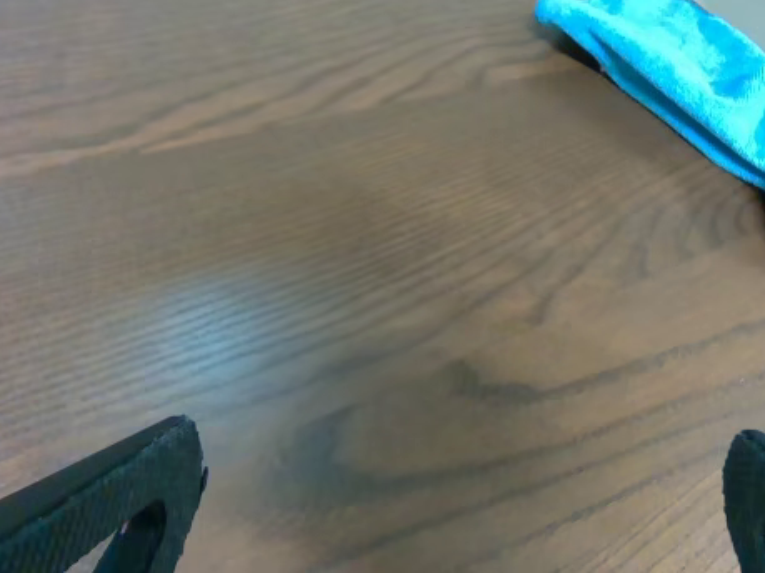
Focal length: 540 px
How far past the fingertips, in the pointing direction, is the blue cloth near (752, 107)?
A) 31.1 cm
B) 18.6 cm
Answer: A
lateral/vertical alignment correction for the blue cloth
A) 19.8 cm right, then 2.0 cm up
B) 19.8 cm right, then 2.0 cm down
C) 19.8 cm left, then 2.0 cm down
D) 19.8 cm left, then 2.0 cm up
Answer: A
